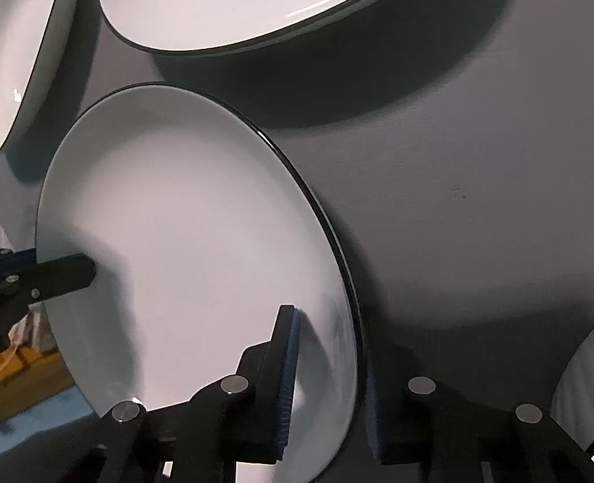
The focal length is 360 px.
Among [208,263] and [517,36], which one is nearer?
[517,36]

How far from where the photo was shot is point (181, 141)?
0.374ft

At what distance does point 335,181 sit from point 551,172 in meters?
0.059

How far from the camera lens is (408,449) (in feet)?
0.208

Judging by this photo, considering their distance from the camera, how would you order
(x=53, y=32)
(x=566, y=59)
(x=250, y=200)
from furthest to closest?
1. (x=53, y=32)
2. (x=250, y=200)
3. (x=566, y=59)

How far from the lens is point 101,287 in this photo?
162mm

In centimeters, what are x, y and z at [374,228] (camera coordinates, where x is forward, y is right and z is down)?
(9.5, 2.1, -0.3)

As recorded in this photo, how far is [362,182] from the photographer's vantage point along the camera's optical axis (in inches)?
3.70

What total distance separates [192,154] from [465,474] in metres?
0.117

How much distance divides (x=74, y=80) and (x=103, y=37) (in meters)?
0.030

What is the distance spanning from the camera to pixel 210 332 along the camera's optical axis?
145 millimetres

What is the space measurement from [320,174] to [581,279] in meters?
0.080

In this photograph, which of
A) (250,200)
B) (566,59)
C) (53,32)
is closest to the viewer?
(566,59)

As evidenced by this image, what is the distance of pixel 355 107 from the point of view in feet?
0.302

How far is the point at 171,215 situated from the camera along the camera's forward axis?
0.138m

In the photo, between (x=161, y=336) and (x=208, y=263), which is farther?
(x=161, y=336)

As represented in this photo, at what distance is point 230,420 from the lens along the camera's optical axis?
0.068 metres

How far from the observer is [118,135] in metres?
0.119

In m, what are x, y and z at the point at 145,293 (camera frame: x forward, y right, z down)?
(0.155, -0.071, 0.024)

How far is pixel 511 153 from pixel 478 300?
0.040 meters

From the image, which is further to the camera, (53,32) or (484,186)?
(53,32)

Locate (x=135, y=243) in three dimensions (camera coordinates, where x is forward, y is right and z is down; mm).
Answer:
(149, -73, 1)
